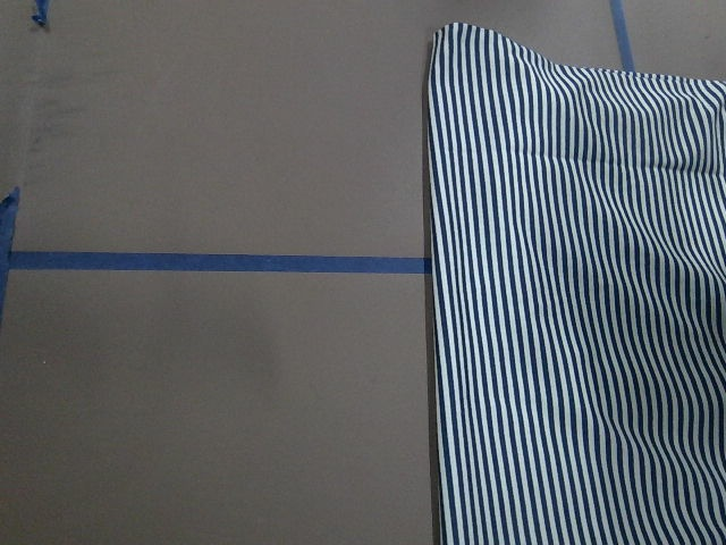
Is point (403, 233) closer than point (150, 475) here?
No

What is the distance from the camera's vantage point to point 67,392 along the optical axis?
272mm

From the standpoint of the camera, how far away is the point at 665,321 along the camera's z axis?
0.330m

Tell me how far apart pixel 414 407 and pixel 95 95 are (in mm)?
264

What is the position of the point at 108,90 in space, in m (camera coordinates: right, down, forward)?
(-0.154, -0.112, 0.319)

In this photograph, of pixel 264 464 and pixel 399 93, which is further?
pixel 399 93

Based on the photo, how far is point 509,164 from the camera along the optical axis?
34.5cm

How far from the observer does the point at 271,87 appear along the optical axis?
0.336 meters

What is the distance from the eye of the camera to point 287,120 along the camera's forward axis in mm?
331

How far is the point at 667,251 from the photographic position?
343 millimetres

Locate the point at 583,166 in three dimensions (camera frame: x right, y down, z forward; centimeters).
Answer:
(14.7, -7.3, 35.2)

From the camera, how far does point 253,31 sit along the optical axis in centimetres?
34.5

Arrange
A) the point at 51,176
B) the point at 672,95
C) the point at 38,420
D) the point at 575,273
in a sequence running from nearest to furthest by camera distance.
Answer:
the point at 38,420 < the point at 51,176 < the point at 575,273 < the point at 672,95

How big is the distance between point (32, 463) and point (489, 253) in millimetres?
273

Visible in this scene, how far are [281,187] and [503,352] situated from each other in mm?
164

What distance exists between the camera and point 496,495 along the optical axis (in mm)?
290

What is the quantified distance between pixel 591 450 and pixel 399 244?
6.41 inches

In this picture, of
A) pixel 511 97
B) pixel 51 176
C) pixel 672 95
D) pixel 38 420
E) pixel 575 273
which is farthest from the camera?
pixel 672 95

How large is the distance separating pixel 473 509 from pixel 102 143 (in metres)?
0.296

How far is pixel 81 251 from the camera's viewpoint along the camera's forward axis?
11.48 inches

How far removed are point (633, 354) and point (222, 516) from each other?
0.254 metres

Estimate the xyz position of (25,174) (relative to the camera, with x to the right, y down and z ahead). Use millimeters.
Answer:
(-192, -58, 298)

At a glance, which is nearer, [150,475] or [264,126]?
[150,475]
